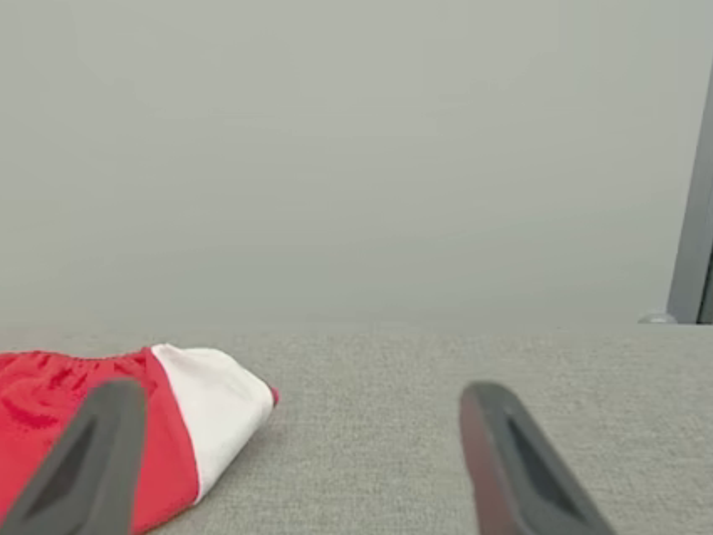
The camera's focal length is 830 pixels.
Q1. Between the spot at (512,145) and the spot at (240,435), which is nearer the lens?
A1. The spot at (240,435)

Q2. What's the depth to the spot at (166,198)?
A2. 75.2 cm

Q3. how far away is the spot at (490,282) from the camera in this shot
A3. 76.1 cm

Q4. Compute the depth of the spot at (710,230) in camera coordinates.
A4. 73.7 cm

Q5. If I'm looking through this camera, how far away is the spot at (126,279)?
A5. 78.5 cm

